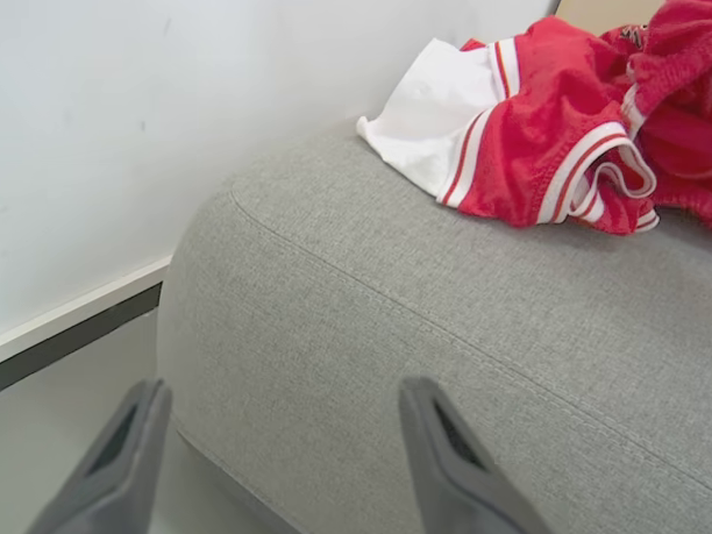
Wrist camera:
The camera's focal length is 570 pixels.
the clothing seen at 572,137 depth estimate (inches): 14.4
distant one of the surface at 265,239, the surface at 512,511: surface at 265,239
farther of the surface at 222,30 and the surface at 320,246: surface at 222,30
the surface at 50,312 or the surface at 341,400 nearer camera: surface at 341,400
